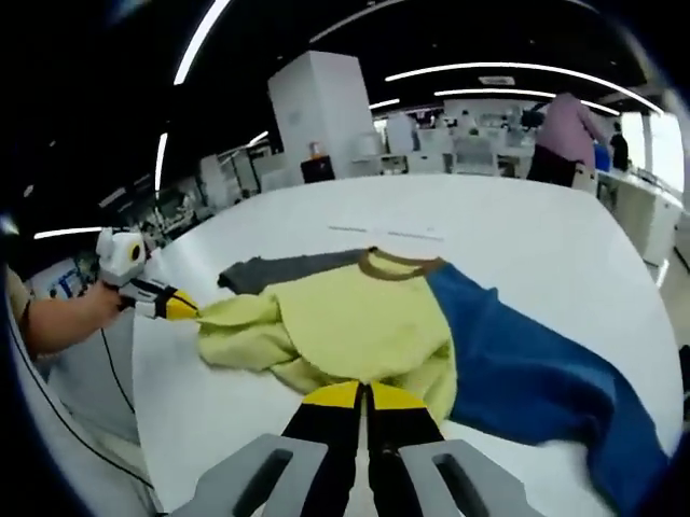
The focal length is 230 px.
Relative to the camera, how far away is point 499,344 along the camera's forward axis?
0.581 ft

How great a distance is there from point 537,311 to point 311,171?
112.66 inches

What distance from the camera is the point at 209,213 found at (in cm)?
457.7

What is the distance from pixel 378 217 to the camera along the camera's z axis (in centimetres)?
53.6

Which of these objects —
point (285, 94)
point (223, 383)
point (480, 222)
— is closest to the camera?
point (223, 383)

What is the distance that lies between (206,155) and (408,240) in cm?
613.8

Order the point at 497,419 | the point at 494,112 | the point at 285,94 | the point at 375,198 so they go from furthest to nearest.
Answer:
the point at 494,112 → the point at 285,94 → the point at 375,198 → the point at 497,419

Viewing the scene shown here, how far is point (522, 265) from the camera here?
26.5 centimetres

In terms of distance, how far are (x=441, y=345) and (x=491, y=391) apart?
63mm

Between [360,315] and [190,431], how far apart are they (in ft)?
0.802

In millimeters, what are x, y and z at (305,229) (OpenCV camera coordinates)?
(-131, -117, 576)

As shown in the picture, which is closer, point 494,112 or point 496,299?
point 496,299

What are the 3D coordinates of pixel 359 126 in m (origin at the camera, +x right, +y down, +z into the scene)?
(0.047, -2.076, 2.704)

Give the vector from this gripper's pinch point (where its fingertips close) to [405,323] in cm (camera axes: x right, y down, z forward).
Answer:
(3.9, -0.6, 9.8)

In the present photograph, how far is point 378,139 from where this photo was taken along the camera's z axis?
229.0 centimetres

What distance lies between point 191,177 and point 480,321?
6.234 m

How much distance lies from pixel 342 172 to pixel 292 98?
4.582 feet

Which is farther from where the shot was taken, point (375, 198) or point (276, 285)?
point (375, 198)

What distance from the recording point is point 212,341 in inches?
9.62

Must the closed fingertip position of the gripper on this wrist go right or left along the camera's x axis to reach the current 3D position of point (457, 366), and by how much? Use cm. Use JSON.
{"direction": "right", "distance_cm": 7.7}

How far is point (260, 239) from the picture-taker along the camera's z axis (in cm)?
61.4

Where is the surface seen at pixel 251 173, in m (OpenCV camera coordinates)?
(-2.662, -2.584, 4.982)

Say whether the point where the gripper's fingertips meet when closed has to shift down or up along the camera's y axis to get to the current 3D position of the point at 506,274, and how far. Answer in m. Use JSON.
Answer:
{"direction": "up", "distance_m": 0.057}

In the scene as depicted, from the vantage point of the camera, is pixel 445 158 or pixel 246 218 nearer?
pixel 246 218

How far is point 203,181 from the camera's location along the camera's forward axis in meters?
4.367

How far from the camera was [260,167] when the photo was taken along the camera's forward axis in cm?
481.1

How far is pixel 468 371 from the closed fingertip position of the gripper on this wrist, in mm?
96
